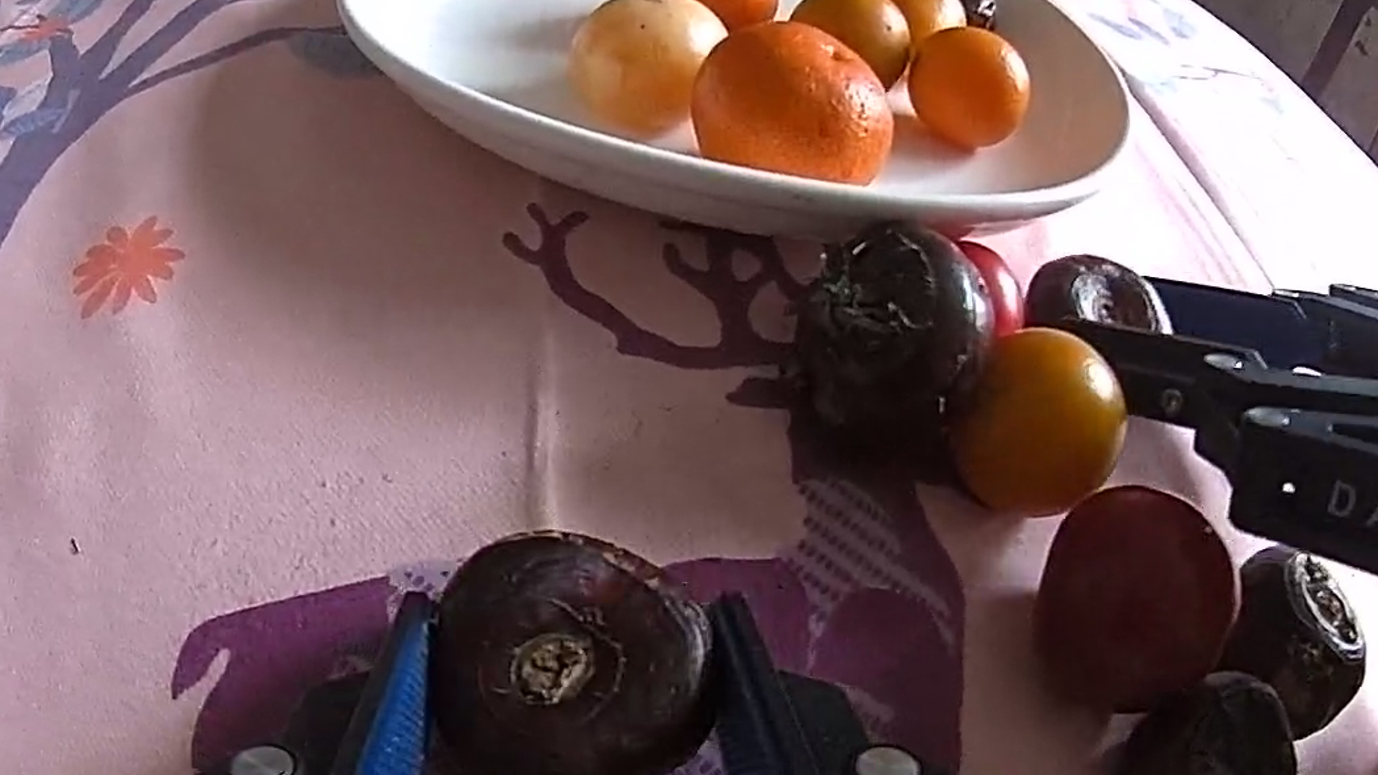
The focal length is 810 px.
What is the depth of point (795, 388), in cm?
16.3
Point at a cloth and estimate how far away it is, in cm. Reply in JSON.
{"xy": [53, 402], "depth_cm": 15.5}
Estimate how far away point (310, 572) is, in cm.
13.5
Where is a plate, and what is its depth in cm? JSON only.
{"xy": [468, 34], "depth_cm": 23.7}
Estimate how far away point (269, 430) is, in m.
0.15
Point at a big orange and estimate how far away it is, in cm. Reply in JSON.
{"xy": [782, 100], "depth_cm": 15.4}
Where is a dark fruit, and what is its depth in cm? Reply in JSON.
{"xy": [570, 692], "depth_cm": 9.8}
